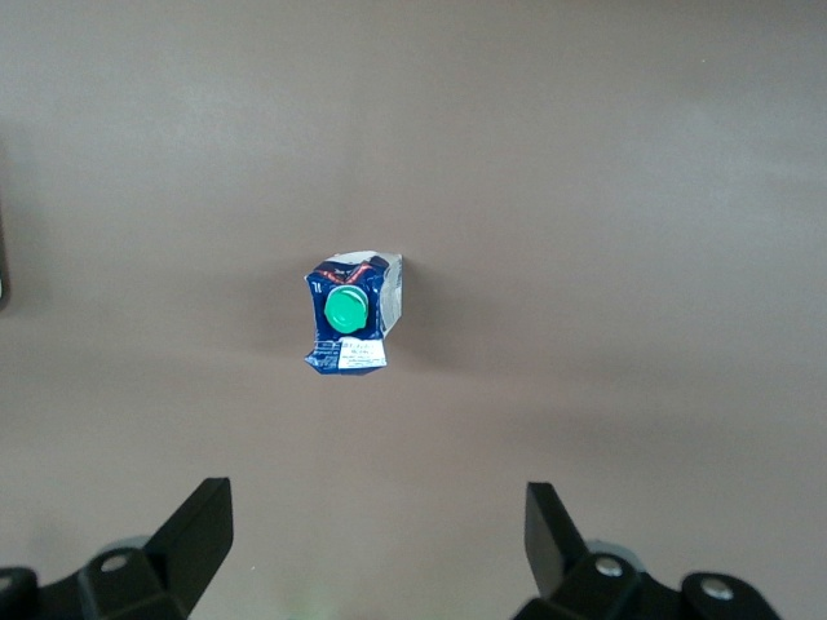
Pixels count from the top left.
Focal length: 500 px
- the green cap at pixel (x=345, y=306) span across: 3.2 cm.
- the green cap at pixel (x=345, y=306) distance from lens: 36.5 cm.
